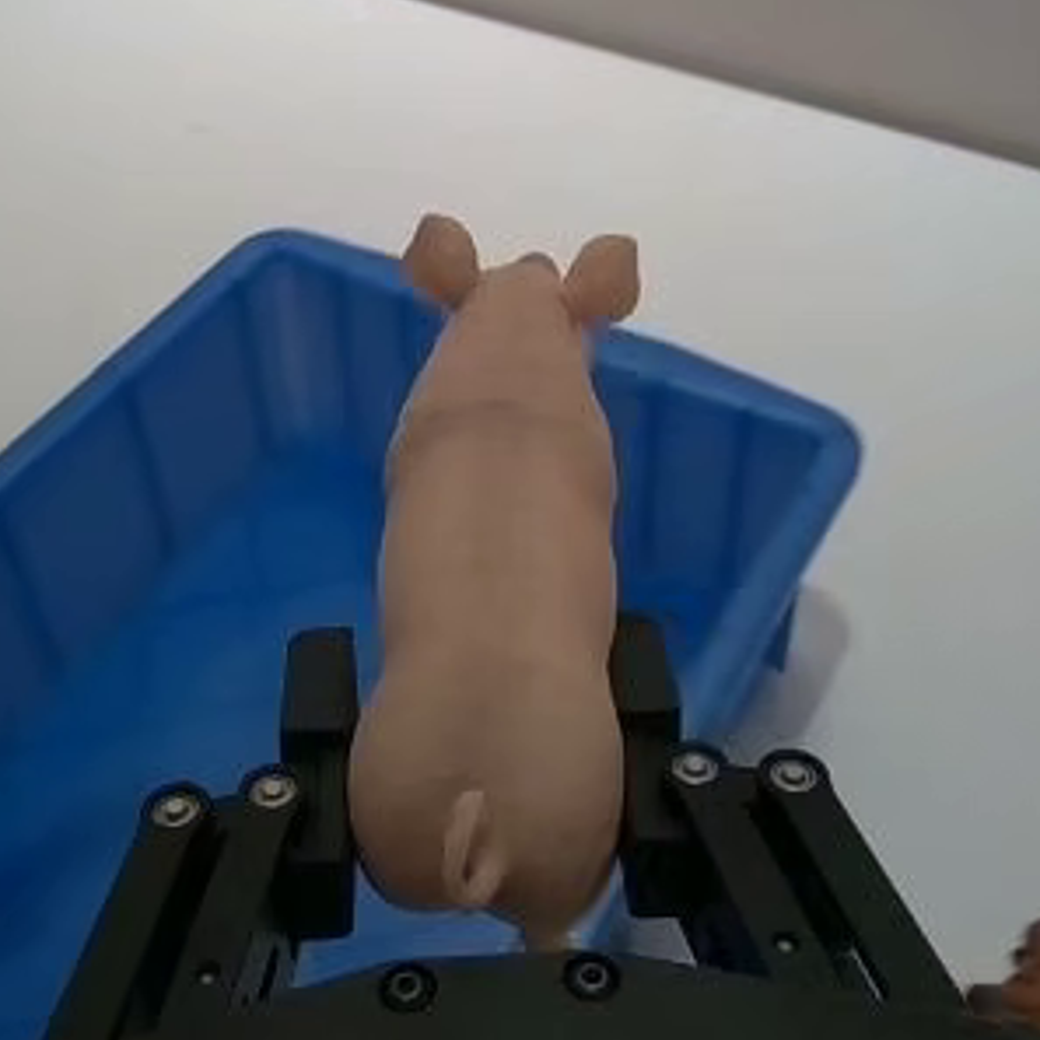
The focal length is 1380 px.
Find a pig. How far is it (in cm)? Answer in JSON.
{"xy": [484, 768], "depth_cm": 14.6}
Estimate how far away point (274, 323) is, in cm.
39.9
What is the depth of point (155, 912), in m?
0.131
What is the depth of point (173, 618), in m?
0.374
